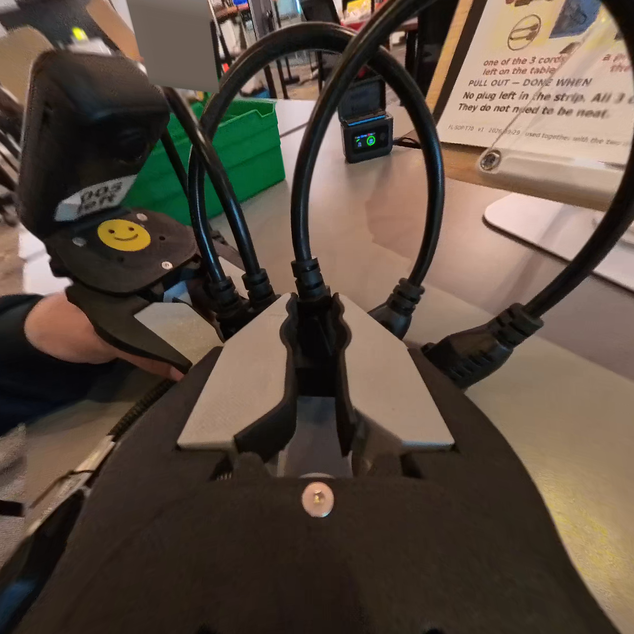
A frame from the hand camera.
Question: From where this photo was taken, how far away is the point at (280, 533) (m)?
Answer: 0.045 m

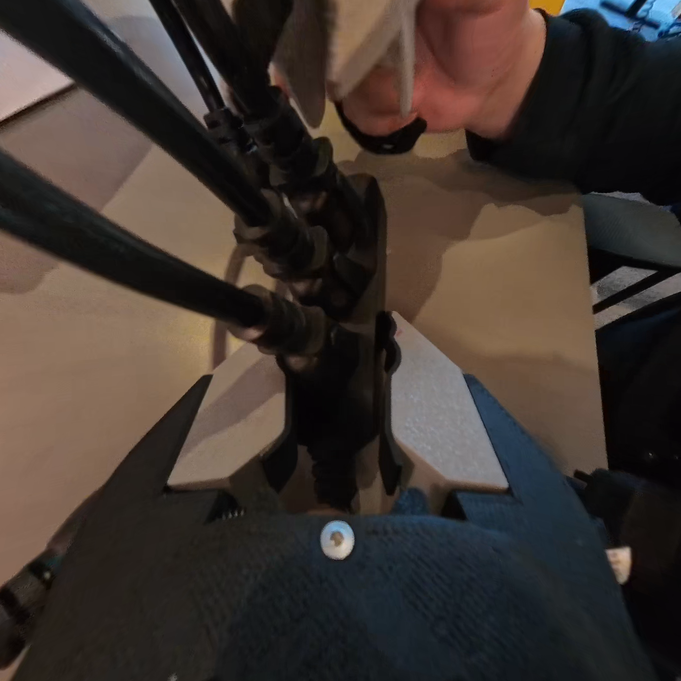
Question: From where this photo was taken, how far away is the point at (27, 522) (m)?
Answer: 0.118 m

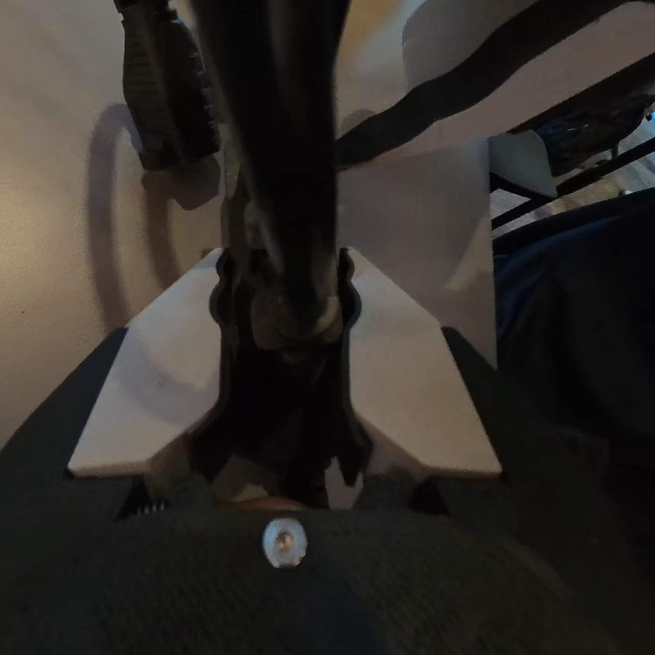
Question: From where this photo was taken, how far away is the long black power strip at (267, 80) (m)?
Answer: 0.043 m

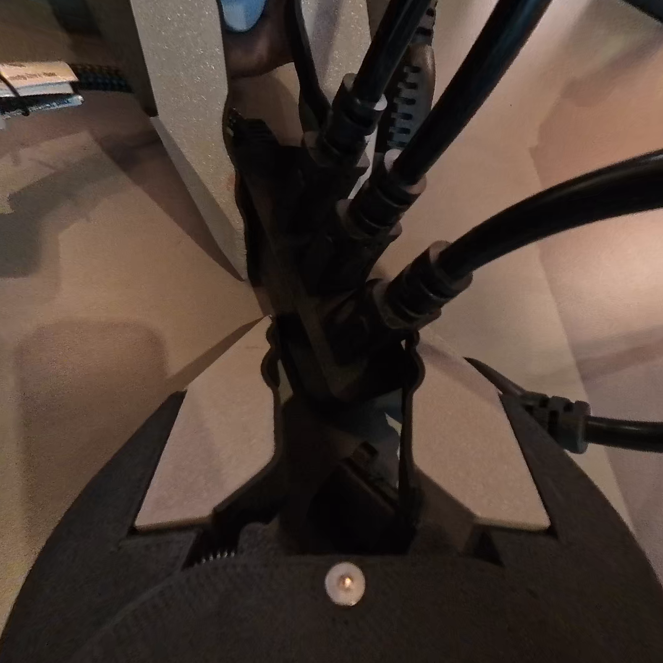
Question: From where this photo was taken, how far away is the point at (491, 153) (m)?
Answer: 0.214 m

